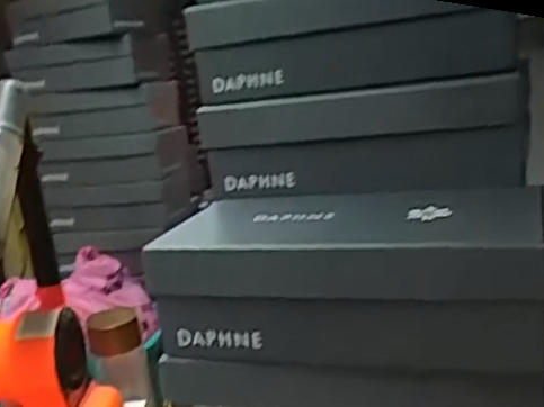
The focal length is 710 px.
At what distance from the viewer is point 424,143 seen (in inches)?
24.35

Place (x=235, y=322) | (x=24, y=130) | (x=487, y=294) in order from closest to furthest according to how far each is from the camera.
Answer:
(x=487, y=294) < (x=235, y=322) < (x=24, y=130)

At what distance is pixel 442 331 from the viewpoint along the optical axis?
501 millimetres

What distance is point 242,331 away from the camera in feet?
1.81

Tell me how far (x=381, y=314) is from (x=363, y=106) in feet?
0.72

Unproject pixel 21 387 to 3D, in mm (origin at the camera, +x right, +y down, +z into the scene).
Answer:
(-315, 232, 885)

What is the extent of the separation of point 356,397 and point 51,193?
104.3 centimetres

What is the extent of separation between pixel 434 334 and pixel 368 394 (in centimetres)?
7.7

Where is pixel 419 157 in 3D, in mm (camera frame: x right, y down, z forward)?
(129, -40, 624)

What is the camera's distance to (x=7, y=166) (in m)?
0.81

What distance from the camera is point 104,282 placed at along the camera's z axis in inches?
50.16

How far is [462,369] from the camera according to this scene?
51.3 cm

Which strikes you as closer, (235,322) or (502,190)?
(235,322)

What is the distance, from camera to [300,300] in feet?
1.72

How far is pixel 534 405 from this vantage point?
0.50 m

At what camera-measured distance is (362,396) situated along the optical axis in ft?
1.79

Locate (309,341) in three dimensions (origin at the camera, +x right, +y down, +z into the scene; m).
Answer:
(0.028, 0.104, 0.536)

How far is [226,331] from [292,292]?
6.9 centimetres

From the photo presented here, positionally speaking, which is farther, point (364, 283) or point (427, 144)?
point (427, 144)

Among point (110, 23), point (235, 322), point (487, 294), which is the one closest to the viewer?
point (487, 294)

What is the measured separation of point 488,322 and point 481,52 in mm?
278

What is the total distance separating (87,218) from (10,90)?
56.2 centimetres

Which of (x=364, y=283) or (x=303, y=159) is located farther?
(x=303, y=159)
